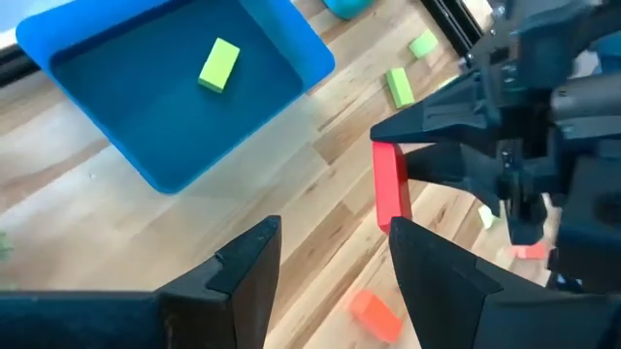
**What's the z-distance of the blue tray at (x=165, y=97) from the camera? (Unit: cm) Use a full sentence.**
Measured from the camera, the blue tray at (x=165, y=97) is 35 centimetres away.

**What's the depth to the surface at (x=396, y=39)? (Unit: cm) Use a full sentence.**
From the viewpoint of this photo, the surface at (x=396, y=39) is 53 centimetres away.

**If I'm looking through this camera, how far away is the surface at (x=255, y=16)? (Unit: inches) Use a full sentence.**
In camera coordinates, the surface at (x=255, y=16) has a depth of 16 inches.

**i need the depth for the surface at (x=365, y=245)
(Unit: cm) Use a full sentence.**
The surface at (x=365, y=245) appears at a camera distance of 43 centimetres.

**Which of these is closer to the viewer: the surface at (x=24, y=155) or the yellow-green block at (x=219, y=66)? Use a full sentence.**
From the camera's viewpoint, the closer of the surface at (x=24, y=155) and the yellow-green block at (x=219, y=66) is the surface at (x=24, y=155).

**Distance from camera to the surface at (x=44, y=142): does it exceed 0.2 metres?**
Yes.

